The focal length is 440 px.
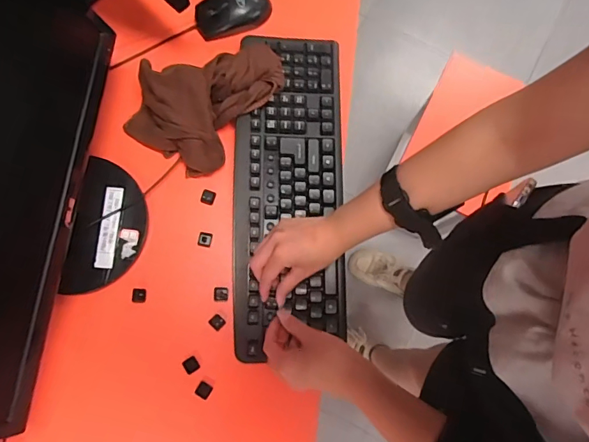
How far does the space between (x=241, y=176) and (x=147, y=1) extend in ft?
1.054

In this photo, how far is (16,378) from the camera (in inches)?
18.72

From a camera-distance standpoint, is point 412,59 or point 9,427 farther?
point 412,59

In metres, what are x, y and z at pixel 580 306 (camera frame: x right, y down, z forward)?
(0.187, 0.056, 0.285)

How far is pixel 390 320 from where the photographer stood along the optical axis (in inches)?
53.37

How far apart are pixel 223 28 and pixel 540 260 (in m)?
0.517

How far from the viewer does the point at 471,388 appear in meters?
0.499

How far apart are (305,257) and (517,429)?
0.273m

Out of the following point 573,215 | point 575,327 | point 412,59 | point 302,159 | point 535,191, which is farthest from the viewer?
point 412,59

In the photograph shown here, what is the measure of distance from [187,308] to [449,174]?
0.360 meters

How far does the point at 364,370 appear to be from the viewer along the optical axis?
0.424 m

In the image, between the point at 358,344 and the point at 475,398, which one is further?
the point at 358,344

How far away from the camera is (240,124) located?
0.595 m

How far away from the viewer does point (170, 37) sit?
2.125ft

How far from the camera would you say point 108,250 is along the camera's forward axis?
567 mm

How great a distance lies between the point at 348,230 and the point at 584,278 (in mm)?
237

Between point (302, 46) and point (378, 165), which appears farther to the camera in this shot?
point (378, 165)

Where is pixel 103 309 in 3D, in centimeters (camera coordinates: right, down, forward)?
(-24.5, 11.3, 55.9)

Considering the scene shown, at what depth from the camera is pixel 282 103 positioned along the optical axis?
1.980 ft

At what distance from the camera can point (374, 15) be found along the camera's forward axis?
5.358ft

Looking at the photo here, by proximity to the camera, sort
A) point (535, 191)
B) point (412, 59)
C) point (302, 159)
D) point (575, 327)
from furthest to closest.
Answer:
point (412, 59) > point (302, 159) > point (535, 191) > point (575, 327)

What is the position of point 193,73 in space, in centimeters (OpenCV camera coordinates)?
(-12.4, -18.0, 53.5)

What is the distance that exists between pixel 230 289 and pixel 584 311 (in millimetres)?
398
